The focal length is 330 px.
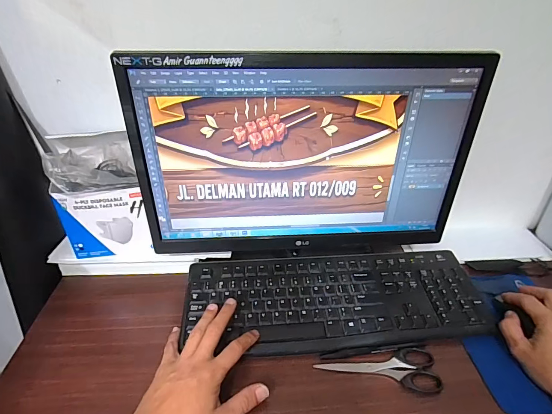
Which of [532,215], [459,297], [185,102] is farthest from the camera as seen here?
[532,215]

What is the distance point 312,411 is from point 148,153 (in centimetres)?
36.4

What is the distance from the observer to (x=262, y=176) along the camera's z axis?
1.431 ft

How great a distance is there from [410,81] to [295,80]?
13.8 cm

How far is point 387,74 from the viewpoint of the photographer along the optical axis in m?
0.380

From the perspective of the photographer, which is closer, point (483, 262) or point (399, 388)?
point (399, 388)

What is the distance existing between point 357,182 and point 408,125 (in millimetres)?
97

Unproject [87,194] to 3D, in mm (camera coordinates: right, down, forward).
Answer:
(-261, -17, 450)

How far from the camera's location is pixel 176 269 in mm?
526

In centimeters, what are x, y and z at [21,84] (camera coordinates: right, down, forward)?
(-35.9, -17.3, 45.9)

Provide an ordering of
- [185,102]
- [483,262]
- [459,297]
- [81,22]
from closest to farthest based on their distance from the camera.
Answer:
[185,102]
[81,22]
[459,297]
[483,262]

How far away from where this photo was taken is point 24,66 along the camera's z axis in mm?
446

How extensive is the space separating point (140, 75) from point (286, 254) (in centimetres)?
36.2

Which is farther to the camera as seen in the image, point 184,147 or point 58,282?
point 58,282

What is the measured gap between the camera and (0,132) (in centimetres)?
44.7

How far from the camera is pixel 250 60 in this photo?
359mm

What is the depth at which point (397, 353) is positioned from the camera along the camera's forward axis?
1.415ft

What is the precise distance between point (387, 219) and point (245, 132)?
0.245 m

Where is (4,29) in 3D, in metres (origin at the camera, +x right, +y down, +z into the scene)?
(-0.350, -0.229, 0.420)

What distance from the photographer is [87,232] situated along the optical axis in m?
0.486

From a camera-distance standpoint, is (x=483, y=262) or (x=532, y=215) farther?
(x=532, y=215)

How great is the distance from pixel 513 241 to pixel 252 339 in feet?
1.932

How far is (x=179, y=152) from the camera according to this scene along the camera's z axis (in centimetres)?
41.3
